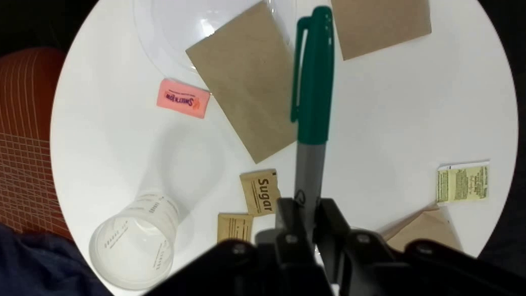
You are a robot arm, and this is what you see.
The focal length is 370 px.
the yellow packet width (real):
6.5 cm.
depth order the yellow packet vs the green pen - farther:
The yellow packet.
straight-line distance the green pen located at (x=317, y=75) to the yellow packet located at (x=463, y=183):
43.1 cm.
